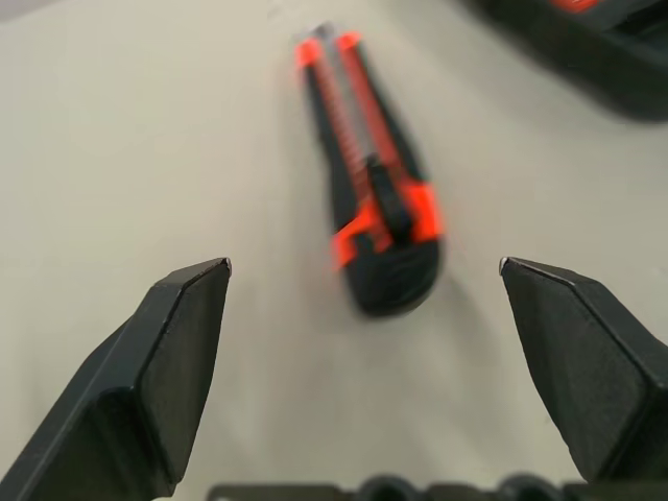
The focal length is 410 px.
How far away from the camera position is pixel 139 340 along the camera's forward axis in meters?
0.063

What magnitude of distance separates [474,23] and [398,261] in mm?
141

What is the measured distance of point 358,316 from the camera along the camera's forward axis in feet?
0.446

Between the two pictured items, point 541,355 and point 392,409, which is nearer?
point 541,355

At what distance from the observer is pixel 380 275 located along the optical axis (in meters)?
0.130

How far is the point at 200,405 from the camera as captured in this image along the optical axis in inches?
3.12

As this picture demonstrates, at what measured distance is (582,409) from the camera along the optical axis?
0.229ft

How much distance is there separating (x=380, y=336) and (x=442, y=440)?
3.5 centimetres

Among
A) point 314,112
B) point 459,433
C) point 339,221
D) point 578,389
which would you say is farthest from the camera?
point 314,112

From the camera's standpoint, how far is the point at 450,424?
0.117 m

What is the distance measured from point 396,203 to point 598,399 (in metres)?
0.086

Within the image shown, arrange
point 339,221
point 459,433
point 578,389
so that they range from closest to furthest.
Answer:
point 578,389 < point 459,433 < point 339,221

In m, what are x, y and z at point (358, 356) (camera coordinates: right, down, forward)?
(0.008, 0.033, 0.129)

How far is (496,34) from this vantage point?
19.3cm

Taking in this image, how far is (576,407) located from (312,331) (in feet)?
0.259

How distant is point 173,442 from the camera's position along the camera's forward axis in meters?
0.067

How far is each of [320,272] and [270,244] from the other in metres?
0.021

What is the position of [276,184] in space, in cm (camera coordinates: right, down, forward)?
(-2.3, -2.6, 16.3)

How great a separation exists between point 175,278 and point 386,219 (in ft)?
0.243

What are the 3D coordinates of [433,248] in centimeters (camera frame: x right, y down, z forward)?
(3.2, -0.1, 13.2)

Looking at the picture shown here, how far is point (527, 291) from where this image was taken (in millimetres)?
90

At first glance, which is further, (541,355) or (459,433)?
(459,433)

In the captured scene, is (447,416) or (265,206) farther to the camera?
(265,206)
